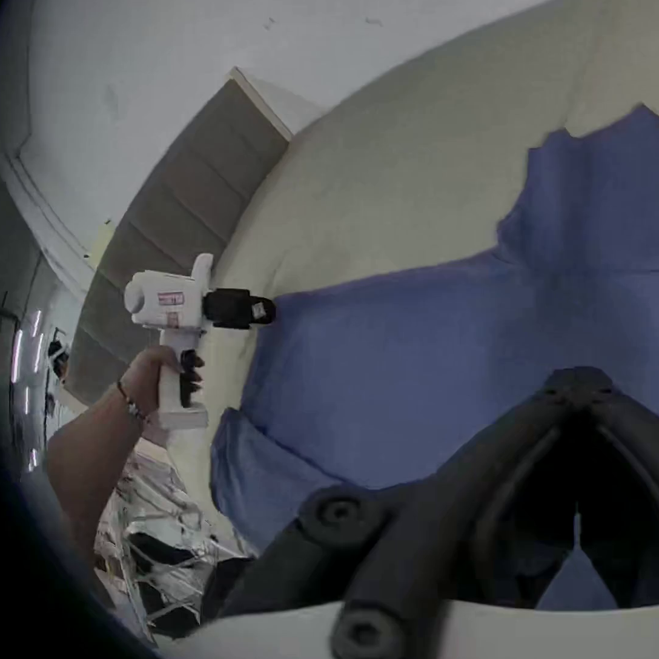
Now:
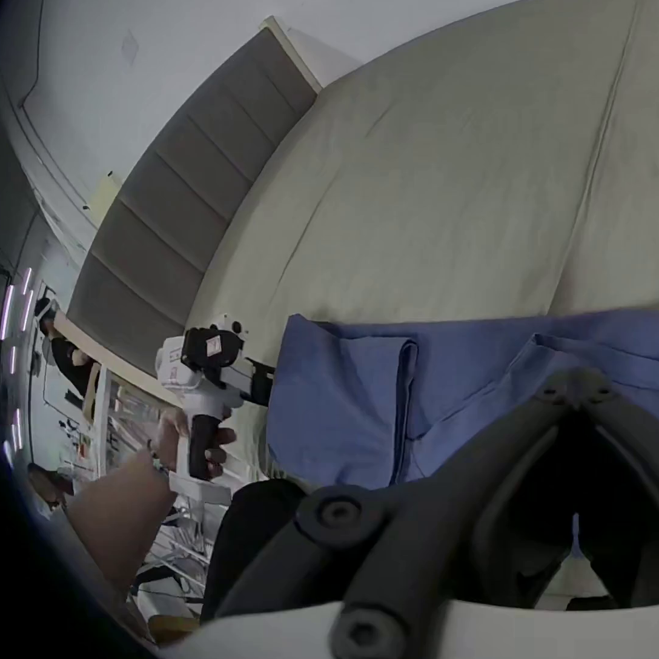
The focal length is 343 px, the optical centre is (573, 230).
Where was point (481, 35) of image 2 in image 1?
[435, 73]
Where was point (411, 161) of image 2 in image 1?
[348, 239]
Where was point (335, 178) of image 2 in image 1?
[288, 252]
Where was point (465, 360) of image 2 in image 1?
hidden
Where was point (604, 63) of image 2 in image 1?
[554, 103]
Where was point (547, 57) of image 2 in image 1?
[493, 98]
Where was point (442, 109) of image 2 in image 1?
[383, 172]
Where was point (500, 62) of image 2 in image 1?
[445, 107]
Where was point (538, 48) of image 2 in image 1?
[486, 87]
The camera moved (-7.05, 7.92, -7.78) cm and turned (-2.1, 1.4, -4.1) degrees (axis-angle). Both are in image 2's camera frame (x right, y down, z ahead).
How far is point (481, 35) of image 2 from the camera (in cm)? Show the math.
Same point in image 1: (435, 73)
Lens distortion: too large to triangulate
Depth ≈ 72.8 cm
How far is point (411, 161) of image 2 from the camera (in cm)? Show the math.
Same point in image 1: (348, 239)
Lens distortion: too large to triangulate
Depth ≈ 47.2 cm
